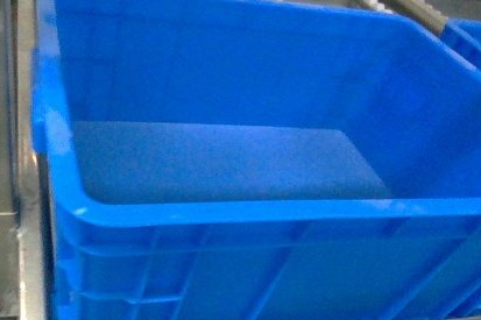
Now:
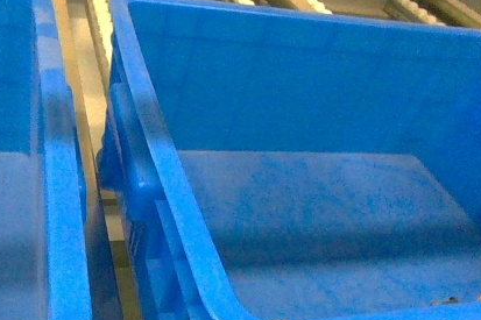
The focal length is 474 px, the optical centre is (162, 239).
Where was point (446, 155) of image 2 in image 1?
[366, 128]
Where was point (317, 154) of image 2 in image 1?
[248, 127]
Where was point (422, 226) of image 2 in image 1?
[337, 189]
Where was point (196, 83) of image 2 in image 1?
[126, 57]
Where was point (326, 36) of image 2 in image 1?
[240, 16]
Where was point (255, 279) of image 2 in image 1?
hidden
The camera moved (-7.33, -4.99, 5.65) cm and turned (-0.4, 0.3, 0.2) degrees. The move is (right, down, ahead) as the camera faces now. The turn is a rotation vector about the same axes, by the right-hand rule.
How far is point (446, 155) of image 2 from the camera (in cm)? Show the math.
In image 1: (366, 128)
Lens distortion: small
Without the rotation = (366, 128) rotated by (0.4, -0.3, -0.2) degrees = (363, 124)
Parallax in x = 363 - 446 = -83 px
Pixels from centre = 363 - 162 = 201 px
Depth = (focal length * move right - pixels from centre * move ahead) / parallax = (474 * (-7.33) - 201 * 5.65) / (-83) = (-3474.42 - 1135.65) / (-83) = -4610.07 / (-83) = 55.5 cm
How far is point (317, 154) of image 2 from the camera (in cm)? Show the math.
In image 1: (248, 127)
Lens distortion: small
Without the rotation = (248, 127) rotated by (0.4, -0.3, -0.2) degrees = (245, 123)
Parallax in x = 245 - 317 = -72 px
Pixels from centre = 245 - 162 = 83 px
Depth = (focal length * move right - pixels from centre * move ahead) / parallax = (474 * (-7.33) - 83 * 5.65) / (-72) = (-3474.42 - 468.95) / (-72) = -3943.37 / (-72) = 54.8 cm
